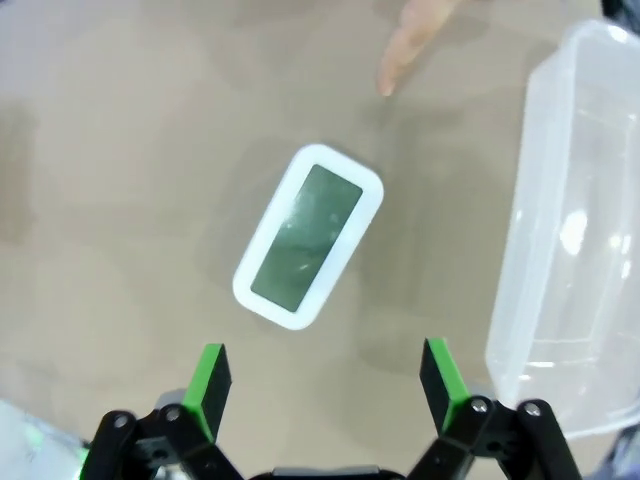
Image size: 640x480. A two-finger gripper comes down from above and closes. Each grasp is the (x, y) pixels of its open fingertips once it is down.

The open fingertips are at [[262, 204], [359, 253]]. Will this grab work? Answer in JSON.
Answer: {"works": true}

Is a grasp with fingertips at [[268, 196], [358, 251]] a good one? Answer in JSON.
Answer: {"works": true}

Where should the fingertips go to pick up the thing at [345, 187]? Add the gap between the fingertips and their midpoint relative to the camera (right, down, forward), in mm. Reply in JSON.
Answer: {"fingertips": [[258, 208], [356, 260]], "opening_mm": 90, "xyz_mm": [-10, -11, 293]}

